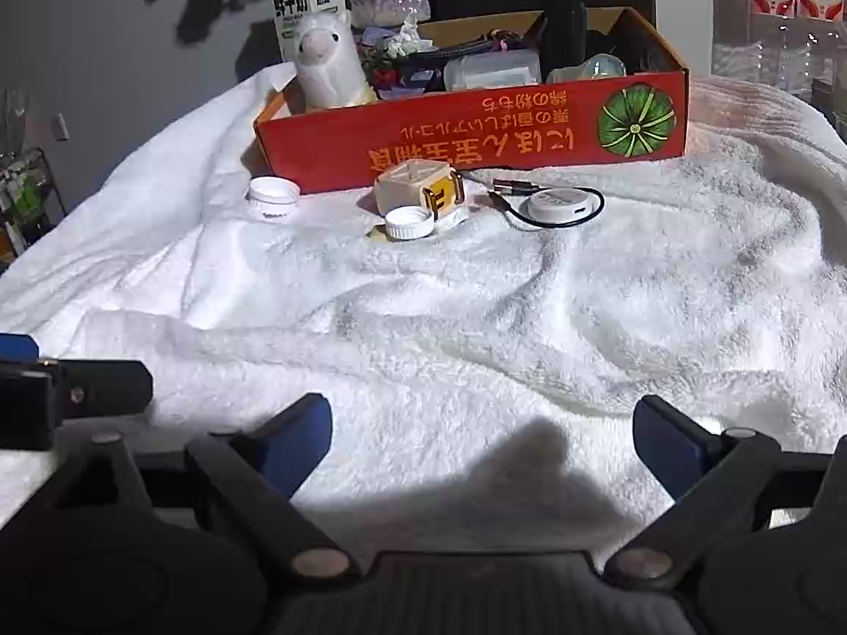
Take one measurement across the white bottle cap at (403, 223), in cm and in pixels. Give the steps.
Real size ≈ 2.9 cm
Opposite edges: (385, 226), (434, 219)
Size in pixels = √((434 - 385)² + (226 - 219)²) = 49 px
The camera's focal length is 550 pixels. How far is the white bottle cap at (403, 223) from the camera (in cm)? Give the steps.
Distance from the camera = focal length · real size / size in pixels = 550 · 2.9 / 49 = 32.6 cm
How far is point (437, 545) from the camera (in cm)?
16.3
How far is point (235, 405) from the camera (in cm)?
22.1
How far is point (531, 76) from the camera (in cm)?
43.4
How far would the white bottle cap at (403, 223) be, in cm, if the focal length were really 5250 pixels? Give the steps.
Distance from the camera = focal length · real size / size in pixels = 5250 · 2.9 / 49 = 310.7 cm
